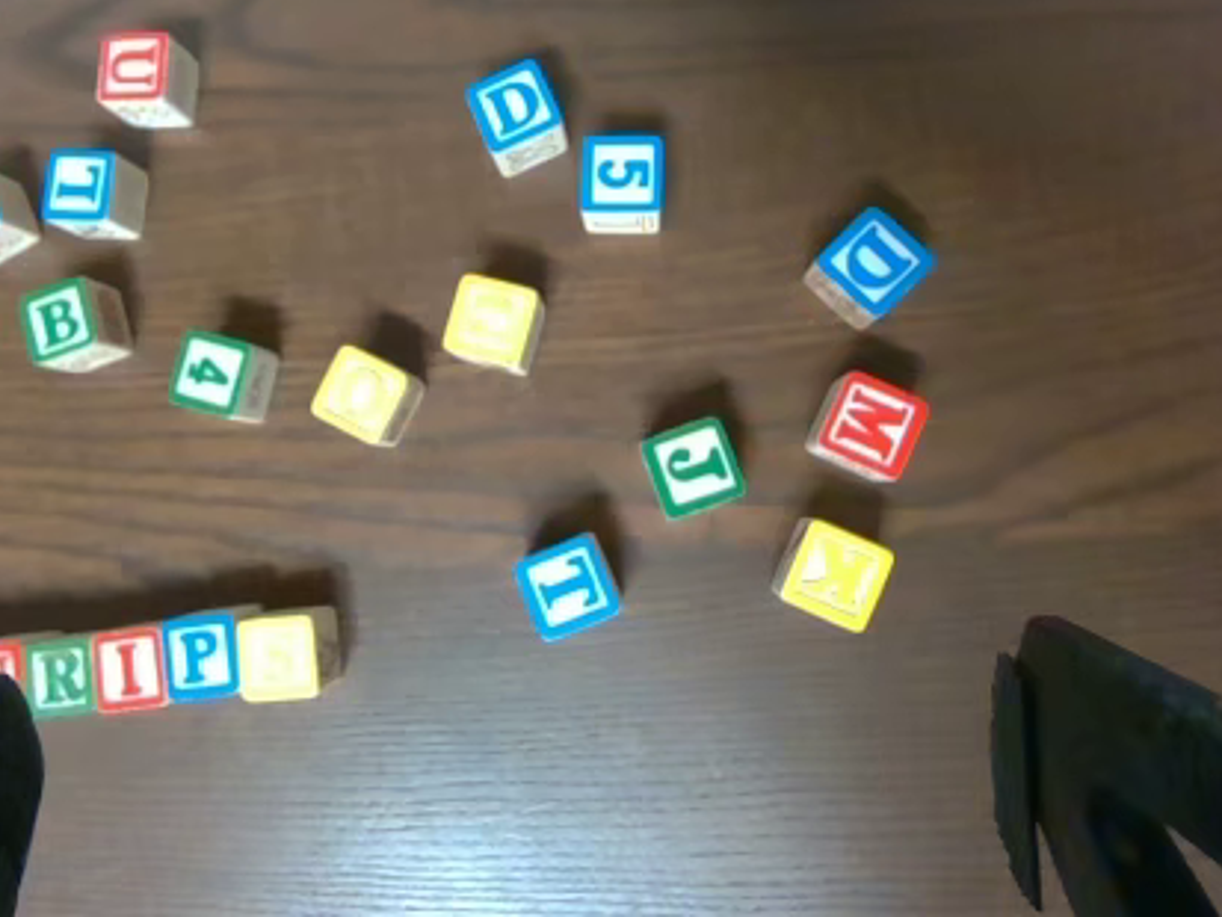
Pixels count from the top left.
[request] Planning a pinch grasp on the yellow cube at pixel 832,575: how wide is it? Answer in a sentence.
[reply] A gripper closing on the yellow cube at pixel 832,575 needs an opening of about 3.5 centimetres.
[request] Using depth, how far is the yellow cube at pixel 832,575 from the blue-lettered cube at pixel 871,267? Answer in a sentence.
[reply] The Euclidean distance from the yellow cube at pixel 832,575 to the blue-lettered cube at pixel 871,267 measures 10.9 centimetres.
[request] i need the depth for the blue-lettered cube at pixel 871,267
Answer in a sentence.
[reply] The blue-lettered cube at pixel 871,267 sits 34.1 centimetres from the camera.
